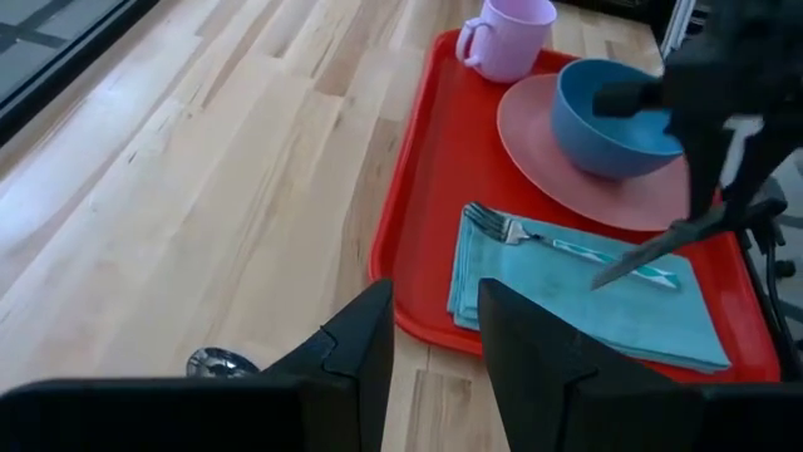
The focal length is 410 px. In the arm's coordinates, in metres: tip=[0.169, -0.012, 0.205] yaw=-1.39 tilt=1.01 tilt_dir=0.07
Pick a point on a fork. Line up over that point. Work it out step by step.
Fork: pixel (503, 227)
Where the gripper would land: (367, 443)
Offset right in the image ≈ 0.119 m
Offset up in the image ≈ 0.187 m
Image right, in the arm's axes = (cos(yaw), sin(yaw)) = (cos(-1.39), sin(-1.39)) = (0.180, -0.984)
Image up, in the arm's axes = (-sin(yaw), cos(yaw)) = (0.984, 0.180)
Move = offset right × image right + offset up × image up = 0.119 × (0.180, -0.984) + 0.187 × (0.984, 0.180) = (0.205, -0.083) m
Target = tip + move = (0.169, -0.012) + (0.205, -0.083) = (0.374, -0.095) m
Length of the move = √(0.205² + (-0.083)²) = 0.221 m
Already lined up (within 0.02 m)? 0.221 ≥ 0.02, so no
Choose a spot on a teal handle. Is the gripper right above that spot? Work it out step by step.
Teal handle: pixel (654, 275)
Where the gripper would land: (367, 443)
Offset right in the image ≈ 0.266 m
Offset up in the image ≈ 0.148 m
Image right, in the arm's axes = (cos(yaw), sin(yaw)) = (cos(-1.39), sin(-1.39)) = (0.180, -0.984)
Image up, in the arm's axes = (-sin(yaw), cos(yaw)) = (0.984, 0.180)
Move = offset right × image right + offset up × image up = 0.266 × (0.180, -0.984) + 0.148 × (0.984, 0.180) = (0.194, -0.235) m
Target = tip + move = (0.169, -0.012) + (0.194, -0.235) = (0.363, -0.247) m
Length of the move = √(0.194² + (-0.235)²) = 0.305 m
Lined up (within 0.02 m)? 0.305 ≥ 0.02, so no
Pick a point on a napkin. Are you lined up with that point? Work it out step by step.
Napkin: pixel (650, 322)
Where the gripper would land: (367, 443)
Offset right in the image ≈ 0.246 m
Offset up in the image ≈ 0.100 m
Image right, in the arm's axes = (cos(yaw), sin(yaw)) = (cos(-1.39), sin(-1.39)) = (0.180, -0.984)
Image up, in the arm's axes = (-sin(yaw), cos(yaw)) = (0.984, 0.180)
Move = offset right × image right + offset up × image up = 0.246 × (0.180, -0.984) + 0.100 × (0.984, 0.180) = (0.143, -0.224) m
Target = tip + move = (0.169, -0.012) + (0.143, -0.224) = (0.312, -0.236) m
Length of the move = √(0.143² + (-0.224)²) = 0.266 m
Lined up (within 0.02 m)? 0.266 ≥ 0.02, so no
